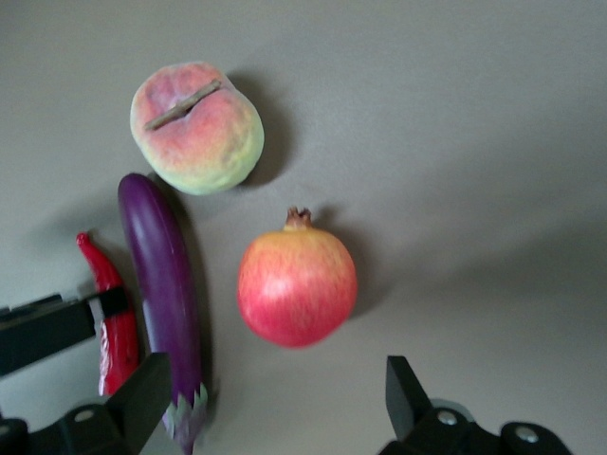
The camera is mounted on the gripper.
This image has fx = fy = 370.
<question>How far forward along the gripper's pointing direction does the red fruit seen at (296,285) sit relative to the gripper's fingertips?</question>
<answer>4 cm</answer>
